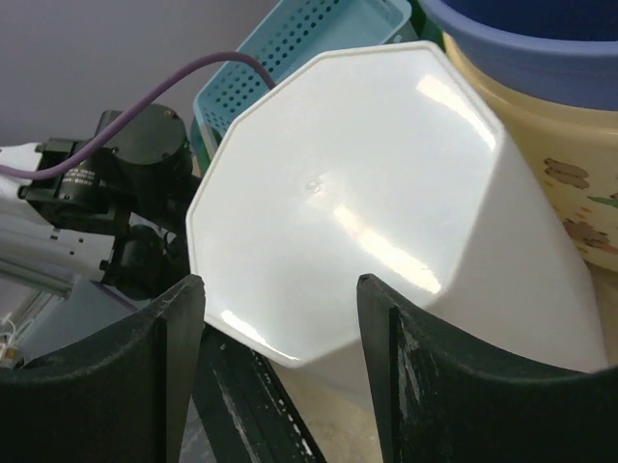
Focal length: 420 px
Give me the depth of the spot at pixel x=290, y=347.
16.6 centimeters.
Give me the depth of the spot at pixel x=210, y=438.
50.0 centimeters.
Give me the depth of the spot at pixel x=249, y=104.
67.3 centimeters.
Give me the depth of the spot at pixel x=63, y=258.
48.0 centimeters.
